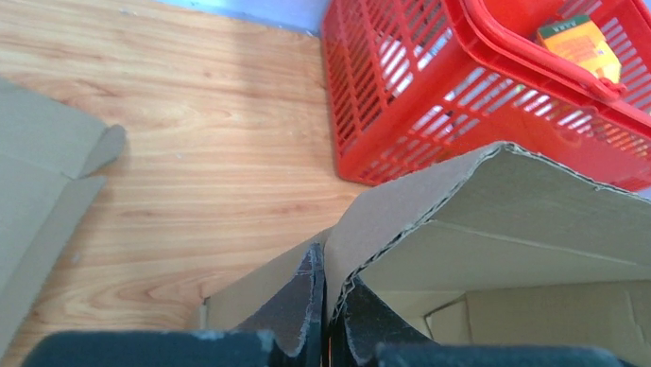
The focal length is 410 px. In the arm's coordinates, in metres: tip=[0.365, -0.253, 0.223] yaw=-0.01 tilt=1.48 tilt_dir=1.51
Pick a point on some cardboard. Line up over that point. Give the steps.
Cardboard: pixel (16, 148)
Where the gripper would land: (327, 256)
Offset right in the image ≈ -0.164 m
Offset up in the image ≈ 0.140 m
Image right, in the arm's axes = (cos(yaw), sin(yaw)) = (cos(-0.01), sin(-0.01)) = (1.000, -0.010)
Image up, in the arm's axes = (-sin(yaw), cos(yaw)) = (0.010, 1.000)
Move = offset right * image right + offset up * image up = -0.164 * (1.000, -0.010) + 0.140 * (0.010, 1.000) = (-0.163, 0.142) m
New position = tip + move = (0.365, -0.253) + (-0.163, 0.142) = (0.202, -0.111) m
Length of the move = sqrt((-0.163)^2 + 0.142^2) = 0.216 m
Lined up before moving (within 0.02 m)? 0.216 >= 0.02, so no
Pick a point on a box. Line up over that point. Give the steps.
Box: pixel (598, 270)
Where the gripper would land: (327, 256)
Offset right in the image ≈ 0.189 m
Offset up in the image ≈ 0.038 m, after correcting for the viewing angle (in raw pixels, the point is below the landing spot)
Image right, in the arm's axes = (cos(yaw), sin(yaw)) = (cos(-0.01), sin(-0.01)) = (1.000, -0.010)
Image up, in the arm's axes = (-sin(yaw), cos(yaw)) = (0.010, 1.000)
Move = offset right * image right + offset up * image up = 0.189 * (1.000, -0.010) + 0.038 * (0.010, 1.000) = (0.189, 0.036) m
New position = tip + move = (0.365, -0.253) + (0.189, 0.036) = (0.554, -0.217) m
Length of the move = sqrt(0.189^2 + 0.036^2) = 0.192 m
Lined up before moving (within 0.02 m)? 0.192 >= 0.02, so no
